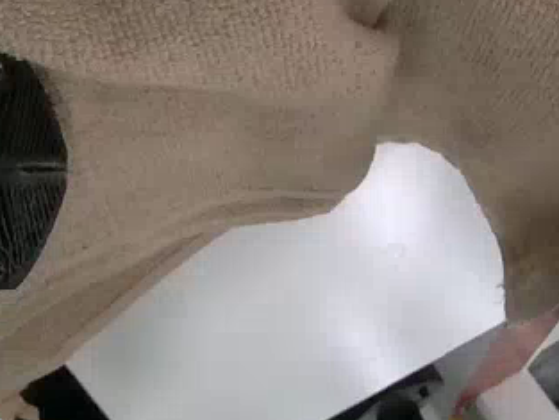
Comparing how far the point at 533,286 and the point at 431,288 are from the camera, the farther is the point at 431,288.
Measured in 3D, the distance from the point at 111,342 to the point at 334,399 is 36.9 centimetres.
The point at 354,208 is at a depth of 40.9 centimetres.
The point at 111,342 sits 39.5 centimetres from the camera.
The z-distance from the camera to the point at 472,217 is 50.8 centimetres.
Of the two, the point at 334,399 and the point at 311,333, the farther is the point at 334,399.
The distance of the point at 533,286 from the point at 431,288 is about 31.4 centimetres.
